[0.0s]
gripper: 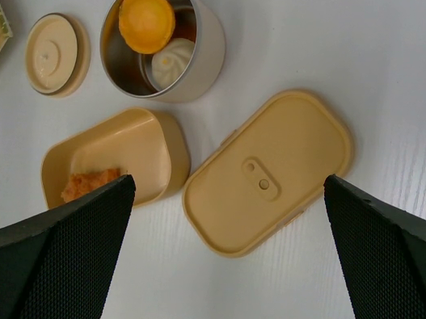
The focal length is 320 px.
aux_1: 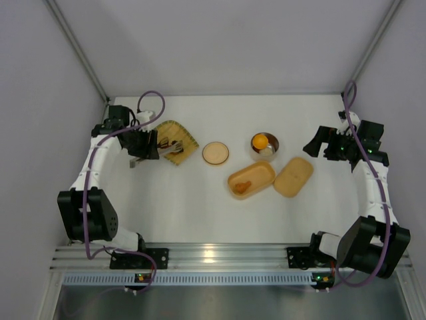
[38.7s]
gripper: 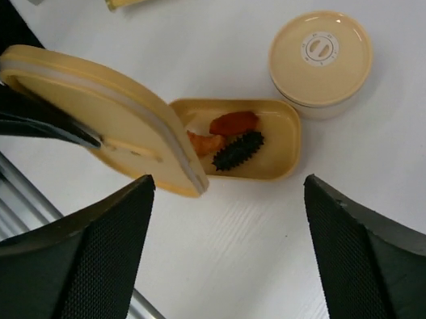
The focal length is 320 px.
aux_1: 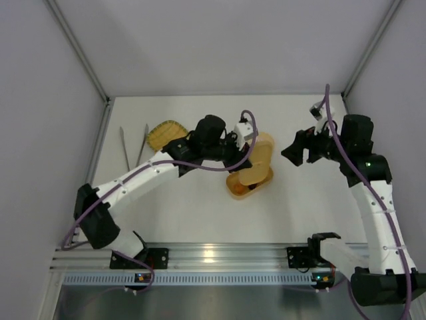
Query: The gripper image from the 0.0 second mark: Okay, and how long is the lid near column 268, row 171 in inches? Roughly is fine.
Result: ~7 inches.
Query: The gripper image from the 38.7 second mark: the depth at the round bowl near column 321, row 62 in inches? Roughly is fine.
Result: ~14 inches.
